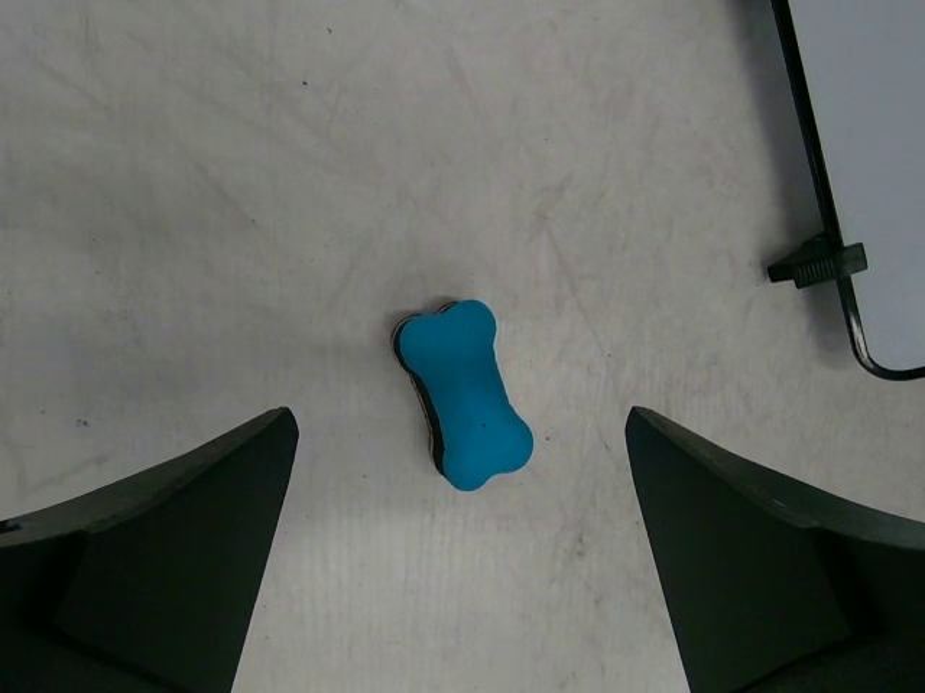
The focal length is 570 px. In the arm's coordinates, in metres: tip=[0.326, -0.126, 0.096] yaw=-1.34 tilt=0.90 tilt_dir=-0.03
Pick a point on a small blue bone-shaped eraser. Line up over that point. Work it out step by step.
Small blue bone-shaped eraser: at (444, 347)
Going straight down, the gripper lands at: (398, 392)
Offset right in the image ≈ 0.015 m
Offset up in the image ≈ 0.018 m
Image right, in the arm's axes = (cos(yaw), sin(yaw)) = (cos(-1.34), sin(-1.34)) = (0.229, -0.973)
Image up, in the arm's axes = (-sin(yaw), cos(yaw)) = (0.973, 0.229)
Move = offset right × image right + offset up × image up = 0.015 × (0.229, -0.973) + 0.018 × (0.973, 0.229) = (0.021, -0.010) m
Goal = tip + move = (0.326, -0.126) + (0.021, -0.010) = (0.347, -0.136) m
Distance to move = √(0.021² + (-0.010)²) = 0.023 m
Lined up before the move (within 0.02 m)? 0.023 ≥ 0.02, so no
